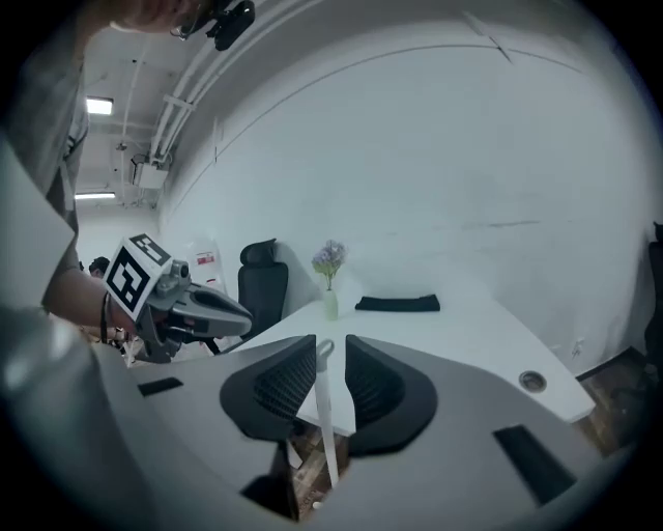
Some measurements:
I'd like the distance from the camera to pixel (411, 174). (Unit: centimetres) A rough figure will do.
Pixel (411, 174) sits about 58 centimeters away.
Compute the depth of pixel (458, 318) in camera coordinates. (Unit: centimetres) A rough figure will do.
Close to 44 centimeters.
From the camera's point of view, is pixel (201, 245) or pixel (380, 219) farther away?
The farther one is pixel (201, 245).
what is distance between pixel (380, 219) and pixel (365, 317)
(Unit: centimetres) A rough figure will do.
~43 centimeters
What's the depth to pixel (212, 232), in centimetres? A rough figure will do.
I'd say 136 centimeters.
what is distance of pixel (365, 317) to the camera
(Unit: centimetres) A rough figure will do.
About 60 centimeters.
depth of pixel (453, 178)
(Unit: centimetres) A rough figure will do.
That's 51 centimeters.
